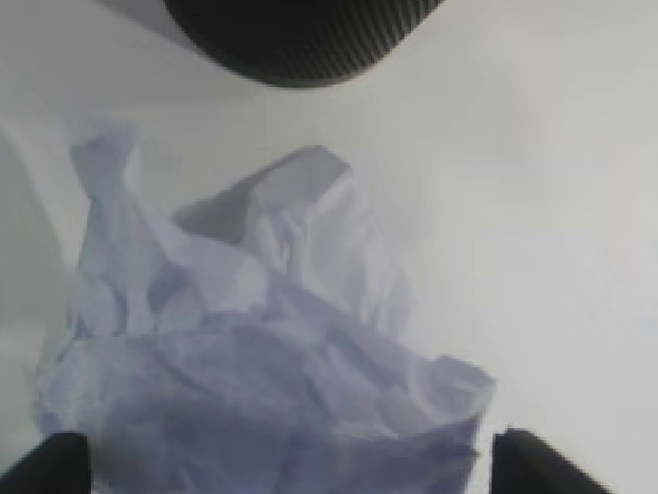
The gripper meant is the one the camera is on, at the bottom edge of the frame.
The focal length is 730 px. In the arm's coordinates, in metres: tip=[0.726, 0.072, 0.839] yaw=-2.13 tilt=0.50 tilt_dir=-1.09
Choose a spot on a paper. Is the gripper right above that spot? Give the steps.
Paper: pixel (283, 455)
Going straight down, the gripper lands at: (292, 481)
Error right in the picture: about -0.005 m
Error up in the picture: about 0.005 m
Picture right, in the arm's axes = (cos(yaw), sin(yaw)) = (cos(-2.13), sin(-2.13)) = (-0.531, -0.848)
Picture up, in the arm's axes = (-sin(yaw), cos(yaw)) = (0.848, -0.531)
Move = error right * picture right + error up * picture up = -0.005 * (-0.531, -0.848) + 0.005 * (0.848, -0.531) = (0.007, 0.002) m
Target = tip + move = (0.726, 0.072) + (0.007, 0.002) = (0.733, 0.074) m
Length of the move = sqrt(0.007^2 + 0.002^2) = 0.007 m
Lined up (within 0.02 m)? 0.007 < 0.02, so yes
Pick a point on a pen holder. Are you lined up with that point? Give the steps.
Pen holder: pixel (286, 20)
Going straight down, the gripper lands at: (292, 481)
Error right in the picture: about 0.009 m
Error up in the picture: about 0.093 m
Picture right, in the arm's axes = (cos(yaw), sin(yaw)) = (cos(-2.13), sin(-2.13)) = (-0.531, -0.848)
Picture up, in the arm's axes = (-sin(yaw), cos(yaw)) = (0.848, -0.531)
Move = error right * picture right + error up * picture up = 0.009 * (-0.531, -0.848) + 0.093 * (0.848, -0.531) = (0.074, -0.057) m
Target = tip + move = (0.726, 0.072) + (0.074, -0.057) = (0.800, 0.015) m
Length of the move = sqrt(0.074^2 + (-0.057)^2) = 0.093 m
Lined up (within 0.02 m)? 0.093 >= 0.02, so no
